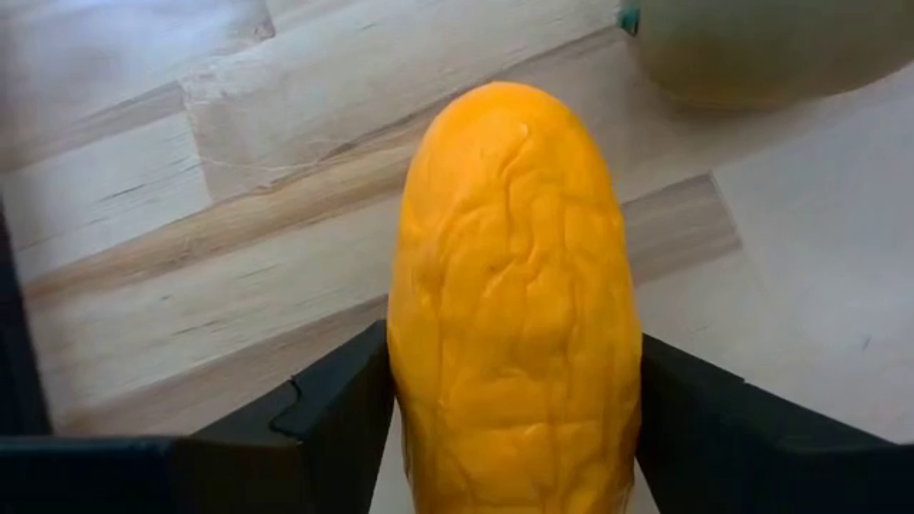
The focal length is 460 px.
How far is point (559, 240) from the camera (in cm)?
7.6
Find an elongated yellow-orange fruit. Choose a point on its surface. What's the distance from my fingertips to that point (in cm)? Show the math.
Where the fingertips would meet: at (504, 342), depth ≈ 11.0 cm
Elongated yellow-orange fruit: at (516, 286), depth ≈ 7.5 cm
Forward = object depth - fingertip depth = 7.5 - 11.0 = -3.5 cm
Right of the fingertips ≈ -0.1 cm
Down from the fingertips ≈ -1.5 cm
Distance = √(forward² + right² + down²) = √((-3.5)² + (-0.1)² + (-1.5)²) = 3.8 cm
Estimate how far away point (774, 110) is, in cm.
12.4
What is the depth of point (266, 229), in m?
0.136
